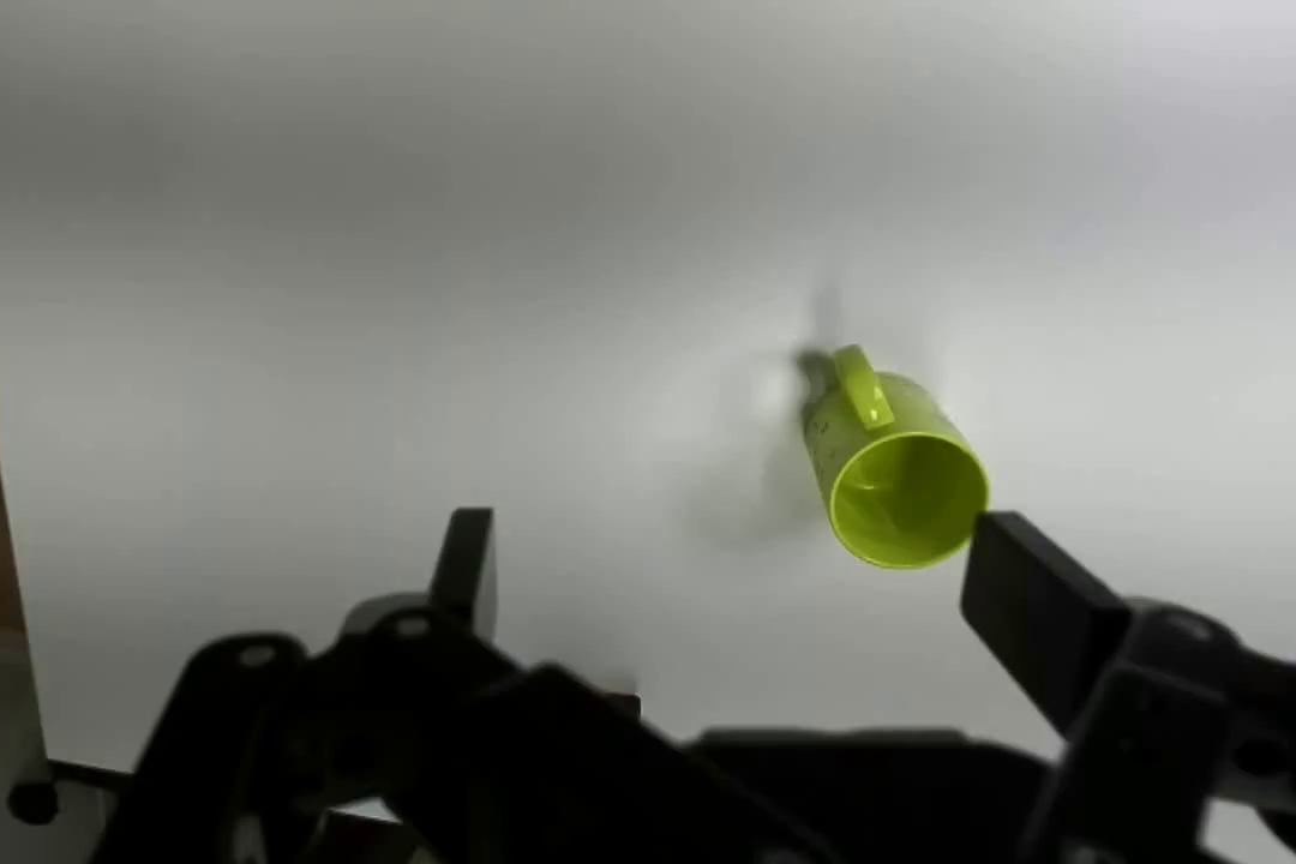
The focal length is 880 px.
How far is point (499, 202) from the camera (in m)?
0.53
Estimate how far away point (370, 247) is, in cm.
55.2
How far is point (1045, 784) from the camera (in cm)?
8.0
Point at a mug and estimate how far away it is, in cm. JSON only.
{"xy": [895, 480], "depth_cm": 55.4}
